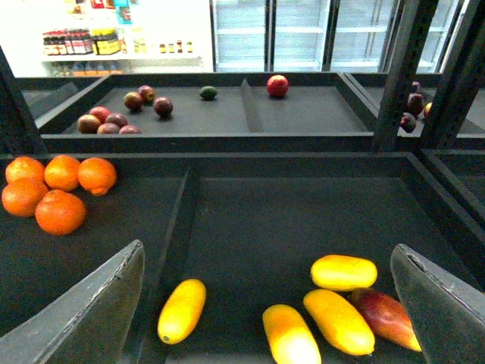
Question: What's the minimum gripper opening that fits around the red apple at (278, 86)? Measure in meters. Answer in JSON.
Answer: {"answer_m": 0.098}

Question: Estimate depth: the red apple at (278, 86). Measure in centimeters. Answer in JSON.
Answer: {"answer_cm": 138.6}

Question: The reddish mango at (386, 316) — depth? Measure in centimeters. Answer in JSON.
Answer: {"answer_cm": 45.9}

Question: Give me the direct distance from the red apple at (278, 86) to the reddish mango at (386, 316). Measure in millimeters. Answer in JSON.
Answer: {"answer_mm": 1139}

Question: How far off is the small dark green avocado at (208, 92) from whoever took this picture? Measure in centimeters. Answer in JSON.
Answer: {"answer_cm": 139.0}

